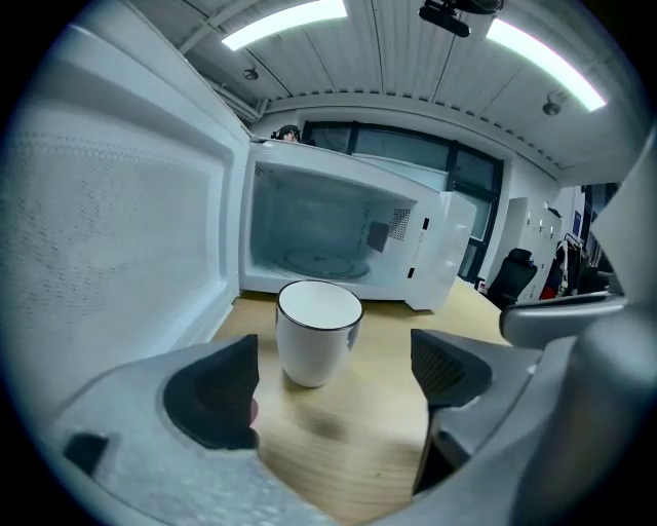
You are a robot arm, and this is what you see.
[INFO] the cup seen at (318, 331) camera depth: 98 mm
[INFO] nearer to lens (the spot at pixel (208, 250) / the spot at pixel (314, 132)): the spot at pixel (208, 250)
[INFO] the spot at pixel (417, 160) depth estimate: 2116 mm
